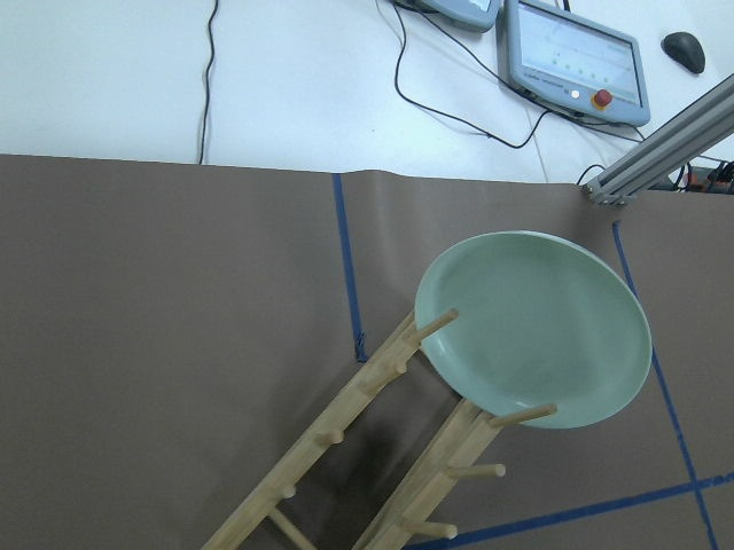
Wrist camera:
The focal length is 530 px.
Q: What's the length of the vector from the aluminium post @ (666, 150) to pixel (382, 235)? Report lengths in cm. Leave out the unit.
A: 35.2
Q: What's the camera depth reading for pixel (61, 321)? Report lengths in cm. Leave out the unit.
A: 46.5
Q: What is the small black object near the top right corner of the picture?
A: It is a computer mouse.
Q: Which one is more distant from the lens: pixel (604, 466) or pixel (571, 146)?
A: pixel (571, 146)
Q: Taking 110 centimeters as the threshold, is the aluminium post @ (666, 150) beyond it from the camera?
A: nope
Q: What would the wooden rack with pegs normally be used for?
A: It is normally used for holding dishes upright while they dry or are stored.
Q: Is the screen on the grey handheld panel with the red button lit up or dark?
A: The screen is lit up.
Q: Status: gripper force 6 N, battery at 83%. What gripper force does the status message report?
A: The reported gripper force is 6 N.
